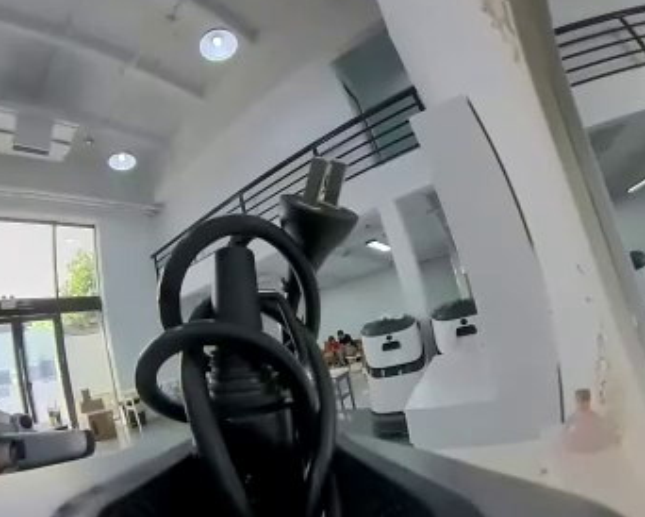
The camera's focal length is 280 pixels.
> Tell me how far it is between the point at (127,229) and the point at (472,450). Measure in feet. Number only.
24.1
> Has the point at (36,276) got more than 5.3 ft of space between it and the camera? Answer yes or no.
Yes
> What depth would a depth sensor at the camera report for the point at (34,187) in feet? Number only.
12.8
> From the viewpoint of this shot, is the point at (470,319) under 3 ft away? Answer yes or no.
No
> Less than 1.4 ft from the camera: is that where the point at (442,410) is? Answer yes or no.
No
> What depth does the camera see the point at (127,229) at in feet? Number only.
19.1
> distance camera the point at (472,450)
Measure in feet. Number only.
2.1
